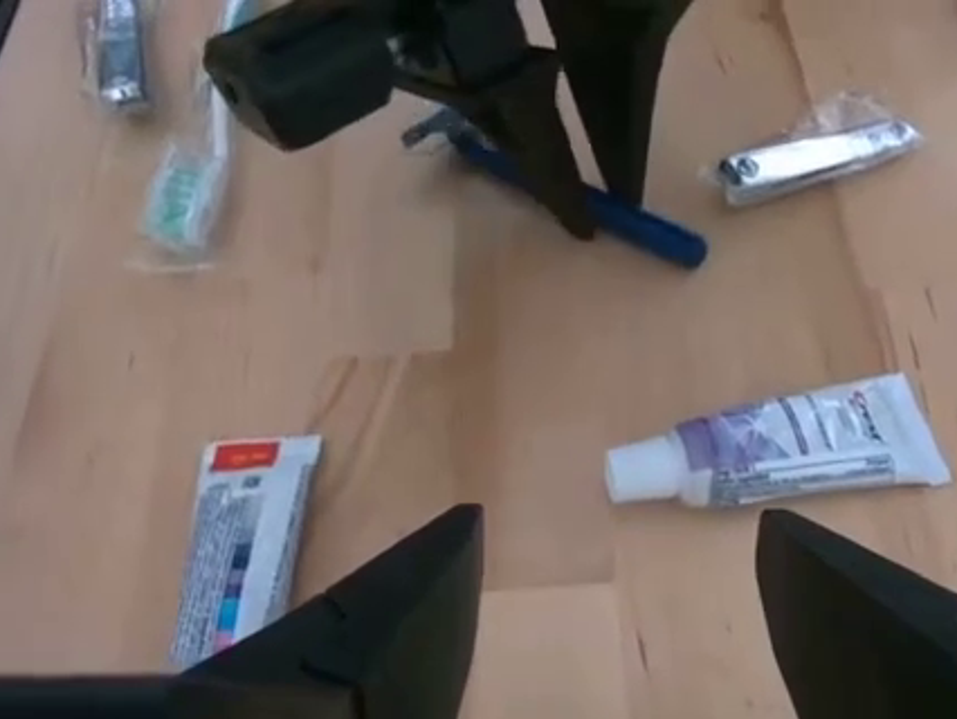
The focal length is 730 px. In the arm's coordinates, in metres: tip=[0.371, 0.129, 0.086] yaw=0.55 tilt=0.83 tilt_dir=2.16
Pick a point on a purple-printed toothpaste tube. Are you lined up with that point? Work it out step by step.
Purple-printed toothpaste tube: at (776, 441)
Spot straight below the gripper: (622, 640)
Error right in the image: about 0.045 m
Error up in the image: about 0.050 m
Image right, in the arm's axes = (cos(yaw), sin(yaw)) = (cos(0.55), sin(0.55)) = (0.853, 0.523)
Image up, in the arm's axes = (-sin(yaw), cos(yaw)) = (-0.523, 0.853)
Move = error right * image right + error up * image up = 0.045 * (0.853, 0.523) + 0.050 * (-0.523, 0.853) = (0.012, 0.066) m
Goal = tip + move = (0.371, 0.129) + (0.012, 0.066) = (0.383, 0.195) m
Distance to move = sqrt(0.012^2 + 0.066^2) = 0.067 m
Lined up (within 0.02 m)? 0.067 >= 0.02, so no
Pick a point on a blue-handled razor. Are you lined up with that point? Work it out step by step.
Blue-handled razor: at (627, 221)
Spot straight below the gripper: (622, 640)
Error right in the image: about 0.006 m
Error up in the image: about 0.137 m
Image right, in the arm's axes = (cos(yaw), sin(yaw)) = (cos(0.55), sin(0.55)) = (0.853, 0.523)
Image up, in the arm's axes = (-sin(yaw), cos(yaw)) = (-0.523, 0.853)
Move = error right * image right + error up * image up = 0.006 * (0.853, 0.523) + 0.137 * (-0.523, 0.853) = (-0.067, 0.120) m
Goal = tip + move = (0.371, 0.129) + (-0.067, 0.120) = (0.304, 0.249) m
Distance to move = sqrt((-0.067)^2 + 0.120^2) = 0.137 m
Lined up (within 0.02 m)? 0.137 >= 0.02, so no
